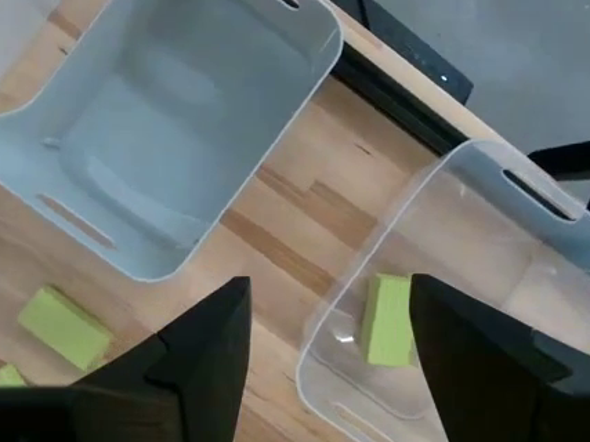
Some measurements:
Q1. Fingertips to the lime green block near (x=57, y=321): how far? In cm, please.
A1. 29.1 centimetres away.

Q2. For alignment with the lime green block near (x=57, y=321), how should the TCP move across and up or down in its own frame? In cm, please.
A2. It's 18.5 centimetres to the left and 13.1 centimetres down in the gripper's frame.

